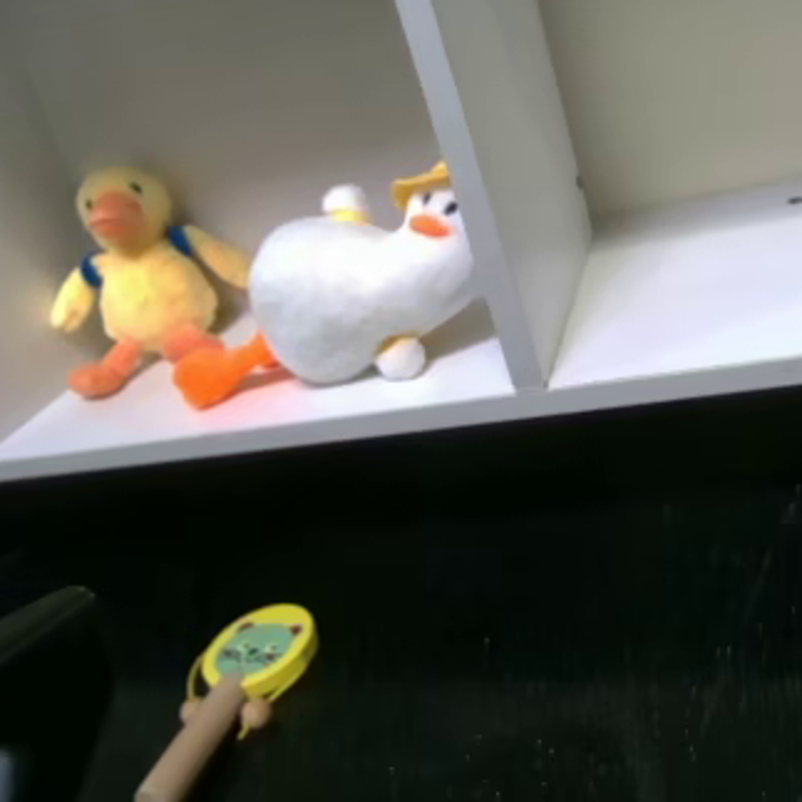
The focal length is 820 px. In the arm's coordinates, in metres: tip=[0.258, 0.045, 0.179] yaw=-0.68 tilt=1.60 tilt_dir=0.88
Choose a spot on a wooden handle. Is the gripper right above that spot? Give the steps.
Wooden handle: at (207, 731)
Going straight down, the gripper lands: below the image
Offset right in the image ≈ -0.166 m
Offset up in the image ≈ 0.138 m
Image right, in the arm's axes = (cos(yaw), sin(yaw)) = (cos(-0.68), sin(-0.68)) = (0.778, -0.629)
Image up, in the arm's axes = (-sin(yaw), cos(yaw)) = (0.629, 0.778)
Move = offset right * image right + offset up * image up = -0.166 * (0.778, -0.629) + 0.138 * (0.629, 0.778) = (-0.042, 0.212) m
Goal = tip + move = (0.258, 0.045) + (-0.042, 0.212) = (0.216, 0.257) m
Length of the move = sqrt((-0.042)^2 + 0.212^2) = 0.216 m
Lined up (within 0.02 m)? 0.216 >= 0.02, so no
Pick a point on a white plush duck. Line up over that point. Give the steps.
White plush duck: at (356, 284)
Going straight down, the gripper lands: below the image
Offset right in the image ≈ -0.079 m
Offset up in the image ≈ 0.252 m
Image right, in the arm's axes = (cos(yaw), sin(yaw)) = (cos(-0.68), sin(-0.68)) = (0.778, -0.629)
Image up, in the arm's axes = (-sin(yaw), cos(yaw)) = (0.629, 0.778)
Move = offset right * image right + offset up * image up = -0.079 * (0.778, -0.629) + 0.252 * (0.629, 0.778) = (0.097, 0.246) m
Goal = tip + move = (0.258, 0.045) + (0.097, 0.246) = (0.355, 0.291) m
Length of the move = sqrt(0.097^2 + 0.246^2) = 0.264 m
Lined up before moving (within 0.02 m)? 0.264 >= 0.02, so no
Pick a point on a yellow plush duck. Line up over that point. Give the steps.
Yellow plush duck: at (145, 281)
Going straight down, the gripper lands: below the image
Offset right in the image ≈ -0.225 m
Offset up in the image ≈ 0.352 m
Image right, in the arm's axes = (cos(yaw), sin(yaw)) = (cos(-0.68), sin(-0.68)) = (0.778, -0.629)
Image up, in the arm's axes = (-sin(yaw), cos(yaw)) = (0.629, 0.778)
Move = offset right * image right + offset up * image up = -0.225 * (0.778, -0.629) + 0.352 * (0.629, 0.778) = (0.046, 0.415) m
Goal = tip + move = (0.258, 0.045) + (0.046, 0.415) = (0.304, 0.460) m
Length of the move = sqrt(0.046^2 + 0.415^2) = 0.418 m
Lined up before moving (within 0.02 m)? 0.418 >= 0.02, so no
